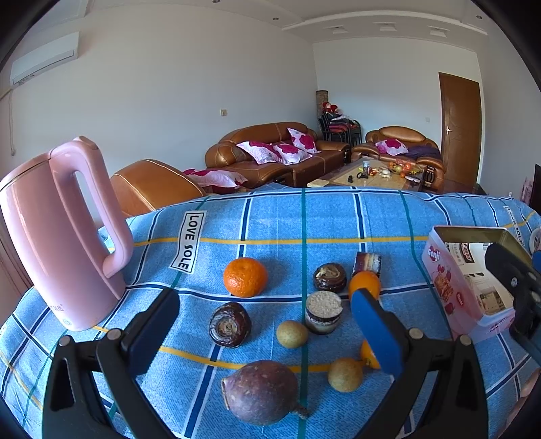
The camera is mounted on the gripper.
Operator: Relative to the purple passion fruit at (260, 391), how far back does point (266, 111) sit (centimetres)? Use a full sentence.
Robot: Subtracting the depth of the purple passion fruit at (260, 391) from that of point (266, 111) gives 271 centimeters.
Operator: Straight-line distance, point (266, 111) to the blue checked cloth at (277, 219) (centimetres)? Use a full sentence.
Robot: Between point (266, 111) and the blue checked cloth at (277, 219), the distance is 312 centimeters.
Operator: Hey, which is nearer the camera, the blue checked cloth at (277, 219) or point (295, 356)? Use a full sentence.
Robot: Between the blue checked cloth at (277, 219) and point (295, 356), the one closer to the camera is point (295, 356).
